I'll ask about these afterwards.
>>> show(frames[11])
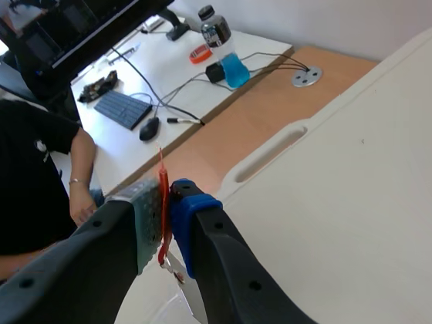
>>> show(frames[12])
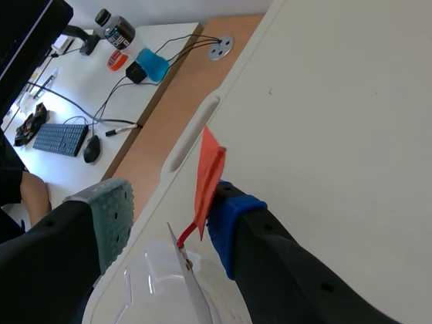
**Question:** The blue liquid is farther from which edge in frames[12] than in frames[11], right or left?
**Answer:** right

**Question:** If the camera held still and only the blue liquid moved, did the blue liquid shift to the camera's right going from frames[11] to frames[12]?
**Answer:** no

